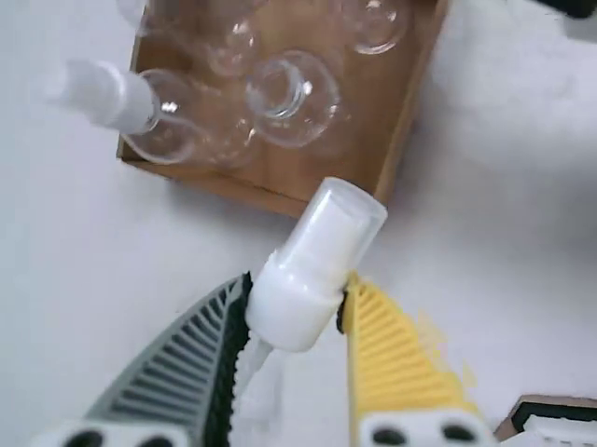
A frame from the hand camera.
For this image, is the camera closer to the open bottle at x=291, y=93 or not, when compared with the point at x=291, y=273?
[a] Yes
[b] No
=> [b] No
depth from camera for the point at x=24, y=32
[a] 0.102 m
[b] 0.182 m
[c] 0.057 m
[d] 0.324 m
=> [d] 0.324 m
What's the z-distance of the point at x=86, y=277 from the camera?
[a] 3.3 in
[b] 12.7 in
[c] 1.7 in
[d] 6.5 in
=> [b] 12.7 in
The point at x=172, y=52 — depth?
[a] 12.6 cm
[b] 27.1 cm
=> [b] 27.1 cm
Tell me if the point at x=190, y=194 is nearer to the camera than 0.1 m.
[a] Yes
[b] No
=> [b] No
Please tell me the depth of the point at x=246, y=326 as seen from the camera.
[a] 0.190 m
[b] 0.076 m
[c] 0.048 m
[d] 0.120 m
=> [d] 0.120 m
